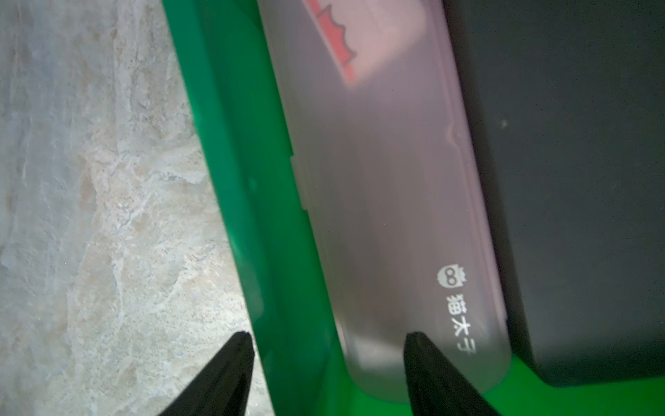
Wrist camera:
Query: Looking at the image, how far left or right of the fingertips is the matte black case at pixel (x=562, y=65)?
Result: 8.2 cm to the right
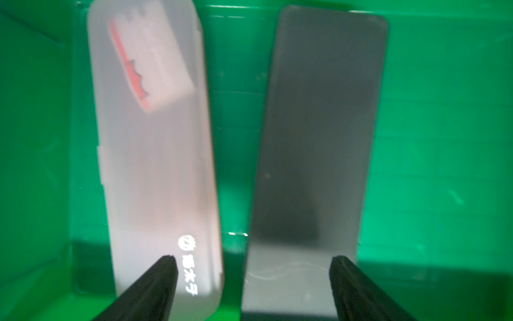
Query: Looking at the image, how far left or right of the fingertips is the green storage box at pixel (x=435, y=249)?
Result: 13.5 cm to the right
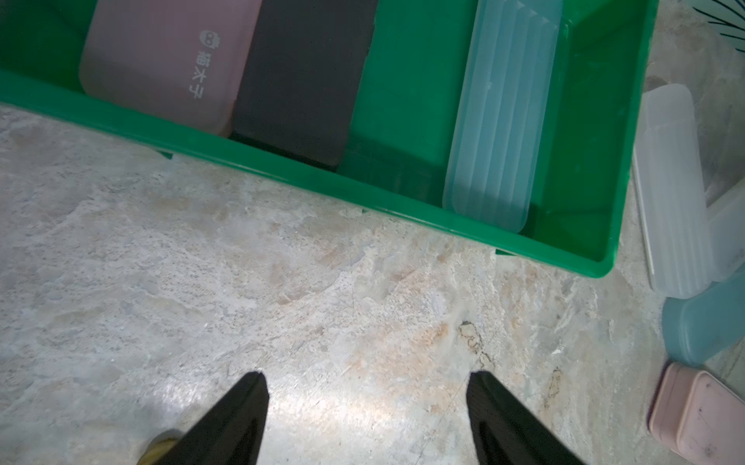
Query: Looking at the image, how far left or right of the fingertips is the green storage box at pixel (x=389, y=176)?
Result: 1.6 cm to the right
